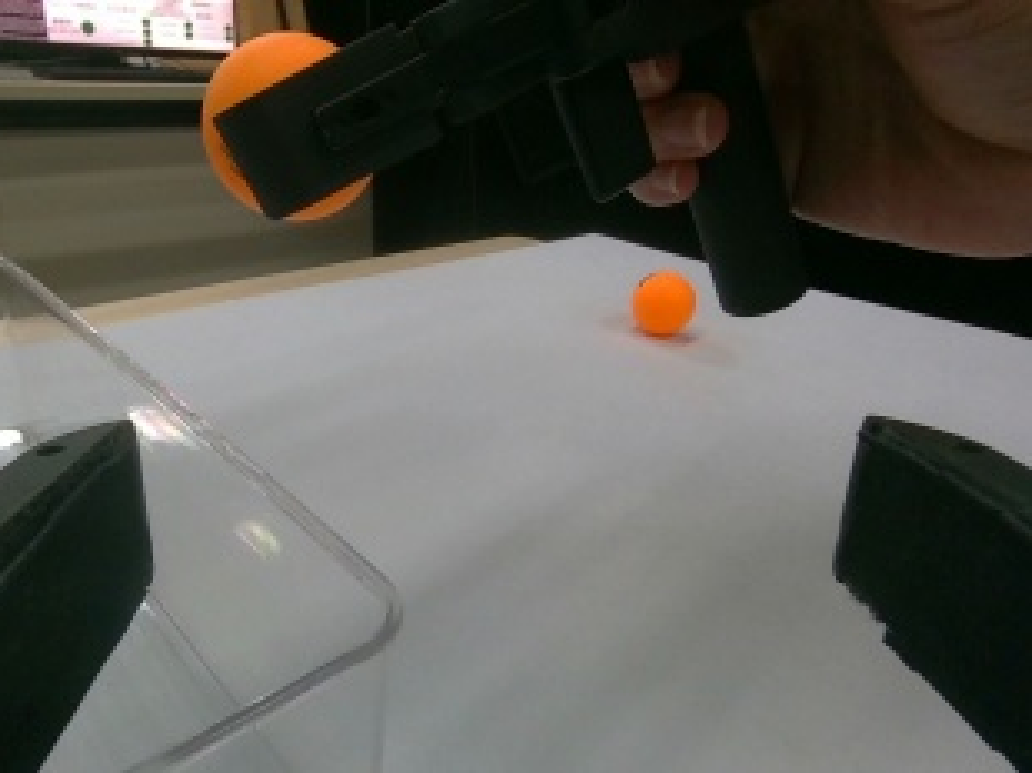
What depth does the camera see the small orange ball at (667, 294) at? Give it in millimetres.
452 millimetres
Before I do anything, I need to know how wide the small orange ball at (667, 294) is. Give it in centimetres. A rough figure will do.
4 centimetres
